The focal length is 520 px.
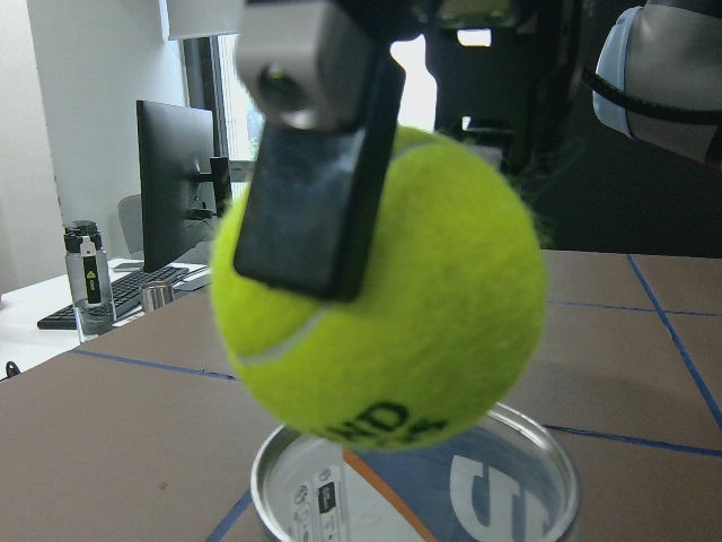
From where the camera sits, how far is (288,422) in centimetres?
10.4

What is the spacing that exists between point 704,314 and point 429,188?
2.940 feet

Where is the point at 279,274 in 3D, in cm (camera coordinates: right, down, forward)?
(-1.3, 0.0, 8.6)

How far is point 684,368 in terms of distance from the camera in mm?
640

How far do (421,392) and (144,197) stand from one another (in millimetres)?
957

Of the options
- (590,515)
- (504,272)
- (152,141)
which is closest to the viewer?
(504,272)

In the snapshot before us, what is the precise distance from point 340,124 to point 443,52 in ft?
0.41

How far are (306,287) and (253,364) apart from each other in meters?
0.02

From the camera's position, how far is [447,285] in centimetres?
9.1

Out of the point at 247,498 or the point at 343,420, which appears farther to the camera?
the point at 247,498

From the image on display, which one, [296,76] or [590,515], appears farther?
[590,515]

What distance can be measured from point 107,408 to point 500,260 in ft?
1.95

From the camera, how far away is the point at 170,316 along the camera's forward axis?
873mm

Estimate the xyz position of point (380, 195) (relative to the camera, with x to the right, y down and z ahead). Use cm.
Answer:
(0.3, -1.3, 8.6)

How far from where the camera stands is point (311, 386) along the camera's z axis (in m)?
0.10

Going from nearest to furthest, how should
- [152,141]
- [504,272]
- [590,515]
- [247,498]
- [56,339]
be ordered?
[504,272]
[590,515]
[247,498]
[152,141]
[56,339]

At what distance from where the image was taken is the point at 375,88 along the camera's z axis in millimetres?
83

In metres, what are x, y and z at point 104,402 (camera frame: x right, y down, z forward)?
(-0.291, 0.145, 0.594)

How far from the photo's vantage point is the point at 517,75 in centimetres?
16.9

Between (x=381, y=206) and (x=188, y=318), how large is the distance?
0.82 meters

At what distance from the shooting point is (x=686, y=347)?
2.301ft

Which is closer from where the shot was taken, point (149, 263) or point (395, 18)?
point (395, 18)

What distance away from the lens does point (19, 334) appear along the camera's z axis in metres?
1.05
